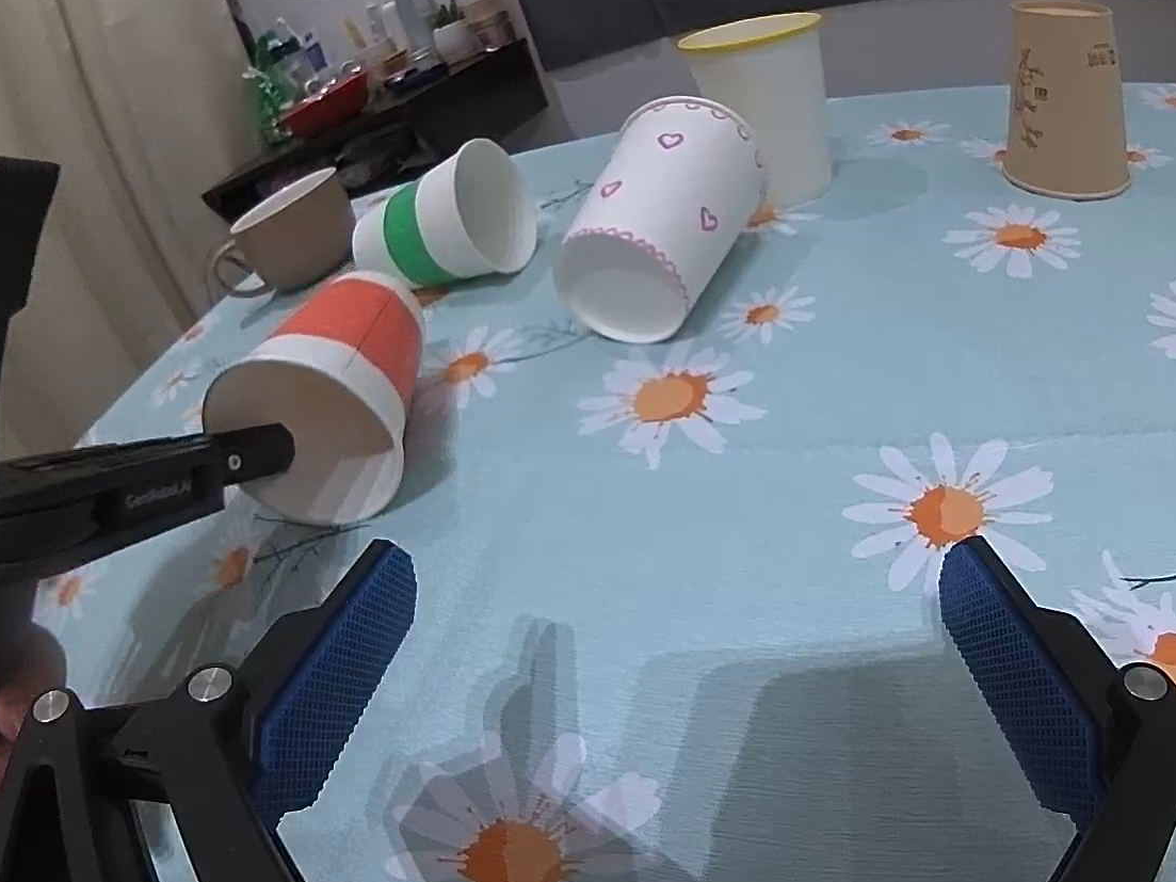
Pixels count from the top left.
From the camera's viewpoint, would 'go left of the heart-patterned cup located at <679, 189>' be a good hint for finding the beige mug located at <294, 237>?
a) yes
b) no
a
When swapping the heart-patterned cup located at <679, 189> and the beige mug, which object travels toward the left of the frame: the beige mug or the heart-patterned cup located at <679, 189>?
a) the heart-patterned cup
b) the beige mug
a
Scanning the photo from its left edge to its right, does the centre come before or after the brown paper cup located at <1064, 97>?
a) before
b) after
a
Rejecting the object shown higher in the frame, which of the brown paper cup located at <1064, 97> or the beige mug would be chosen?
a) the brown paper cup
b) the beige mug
b
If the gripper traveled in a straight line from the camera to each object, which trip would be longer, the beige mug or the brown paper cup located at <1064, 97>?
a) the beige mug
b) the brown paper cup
a
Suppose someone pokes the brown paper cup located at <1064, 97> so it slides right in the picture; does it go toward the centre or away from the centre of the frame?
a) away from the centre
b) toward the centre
a
